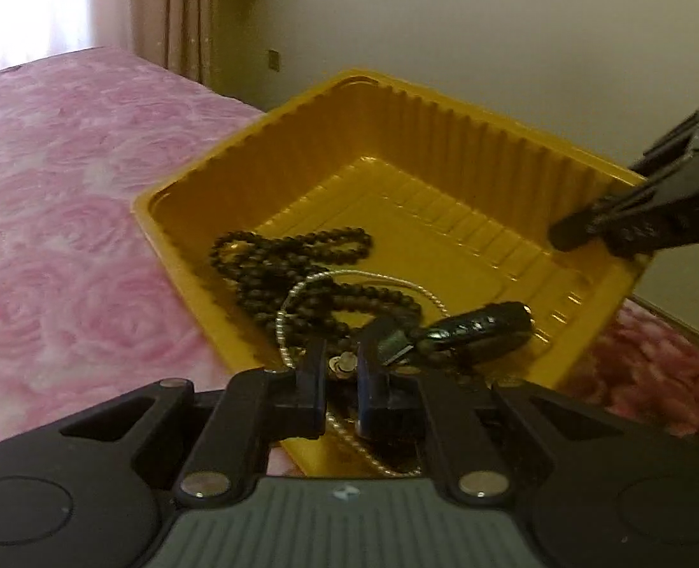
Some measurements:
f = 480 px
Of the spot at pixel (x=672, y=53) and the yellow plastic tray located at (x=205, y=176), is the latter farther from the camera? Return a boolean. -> False
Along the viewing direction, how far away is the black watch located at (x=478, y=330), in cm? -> 20.9 cm.
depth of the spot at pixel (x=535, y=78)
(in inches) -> 42.6 in.
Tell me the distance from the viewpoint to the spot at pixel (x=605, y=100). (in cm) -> 96.9 cm.
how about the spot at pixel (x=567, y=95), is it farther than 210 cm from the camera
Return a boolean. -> False
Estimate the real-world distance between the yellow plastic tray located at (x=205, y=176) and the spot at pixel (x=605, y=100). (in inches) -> 41.1 in.
